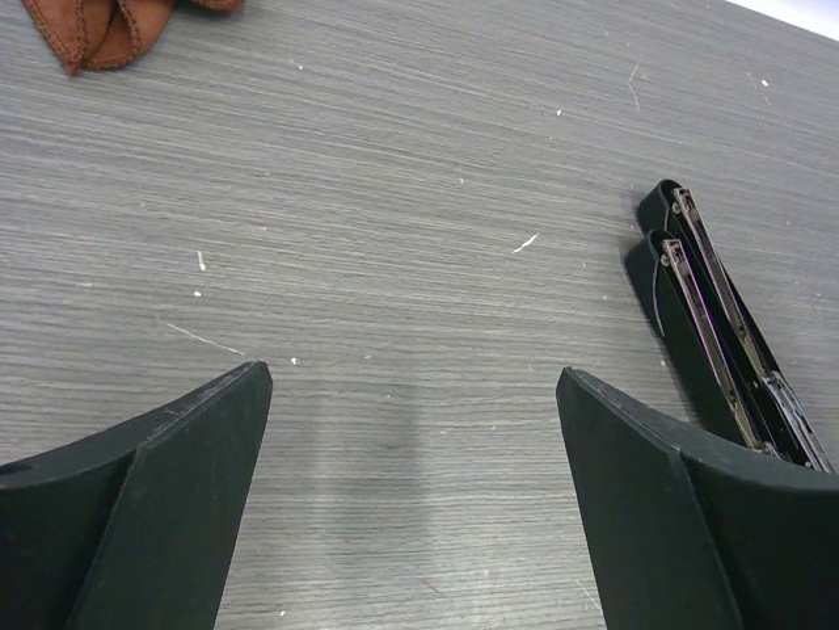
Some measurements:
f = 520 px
Determine if the rust-brown cloth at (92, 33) is positioned left of the end effector. Answer: Yep.
how far till the fingertips are even with the rust-brown cloth
Give it in metres. Round it. Answer: Projected onto the approach axis, the distance from the fingertips to the rust-brown cloth comes to 0.19 m.
